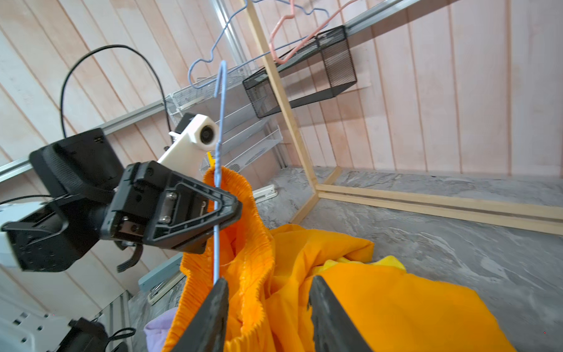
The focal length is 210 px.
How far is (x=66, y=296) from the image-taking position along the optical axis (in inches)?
22.52

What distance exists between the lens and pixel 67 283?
571mm

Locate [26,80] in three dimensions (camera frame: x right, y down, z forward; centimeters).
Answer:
(-64.4, -22.5, 48.7)

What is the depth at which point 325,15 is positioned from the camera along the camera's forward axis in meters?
0.555

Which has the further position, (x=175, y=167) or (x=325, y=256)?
(x=325, y=256)

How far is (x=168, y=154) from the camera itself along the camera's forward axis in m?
0.224

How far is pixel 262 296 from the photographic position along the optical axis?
0.668 ft

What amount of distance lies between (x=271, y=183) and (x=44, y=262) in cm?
70.2

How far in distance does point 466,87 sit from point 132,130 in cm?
87.4

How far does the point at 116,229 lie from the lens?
177mm

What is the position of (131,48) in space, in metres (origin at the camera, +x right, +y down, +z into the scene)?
(-0.463, -0.366, 0.611)

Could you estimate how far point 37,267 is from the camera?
227 millimetres

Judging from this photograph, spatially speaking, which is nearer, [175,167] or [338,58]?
[175,167]

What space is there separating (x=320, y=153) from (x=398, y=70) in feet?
1.202

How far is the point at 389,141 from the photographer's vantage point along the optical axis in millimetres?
611

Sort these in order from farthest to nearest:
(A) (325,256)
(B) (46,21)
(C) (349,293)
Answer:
(B) (46,21) → (A) (325,256) → (C) (349,293)

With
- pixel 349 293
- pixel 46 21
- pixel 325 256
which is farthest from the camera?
pixel 46 21

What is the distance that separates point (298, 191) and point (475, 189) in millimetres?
446

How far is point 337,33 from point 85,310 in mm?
998

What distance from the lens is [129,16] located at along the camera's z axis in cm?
61.2

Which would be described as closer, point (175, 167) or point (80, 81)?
point (175, 167)

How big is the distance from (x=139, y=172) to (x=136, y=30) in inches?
27.21

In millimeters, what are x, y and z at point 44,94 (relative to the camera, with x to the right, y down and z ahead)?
(-620, -199, 509)
